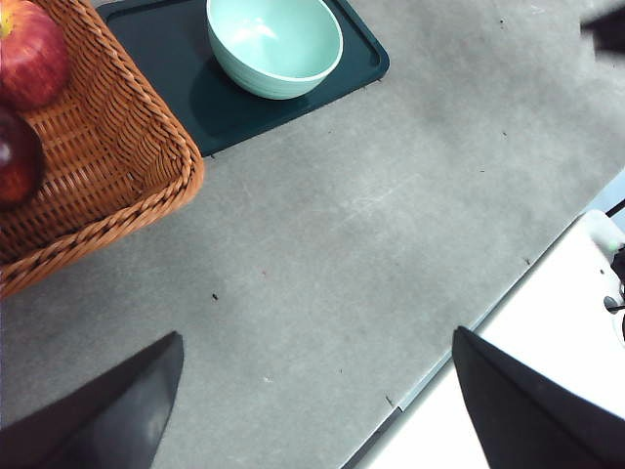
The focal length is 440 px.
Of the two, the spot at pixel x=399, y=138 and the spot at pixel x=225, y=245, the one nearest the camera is the spot at pixel x=225, y=245.
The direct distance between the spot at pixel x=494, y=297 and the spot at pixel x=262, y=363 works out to 0.237 m.
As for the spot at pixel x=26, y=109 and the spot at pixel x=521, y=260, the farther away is the spot at pixel x=521, y=260.
